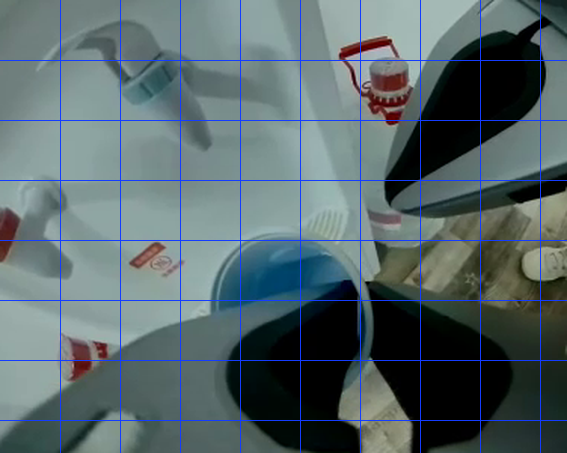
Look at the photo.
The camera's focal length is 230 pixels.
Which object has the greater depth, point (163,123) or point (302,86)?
point (302,86)
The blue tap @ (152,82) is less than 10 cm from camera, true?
yes
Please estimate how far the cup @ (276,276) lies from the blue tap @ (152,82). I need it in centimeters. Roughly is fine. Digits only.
11
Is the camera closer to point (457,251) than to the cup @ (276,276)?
no
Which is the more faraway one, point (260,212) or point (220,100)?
point (260,212)
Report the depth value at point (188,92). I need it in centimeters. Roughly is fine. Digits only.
9
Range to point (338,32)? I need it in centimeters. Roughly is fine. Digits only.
32
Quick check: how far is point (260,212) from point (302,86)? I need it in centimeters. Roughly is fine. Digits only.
13
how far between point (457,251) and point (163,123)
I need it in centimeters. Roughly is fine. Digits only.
71
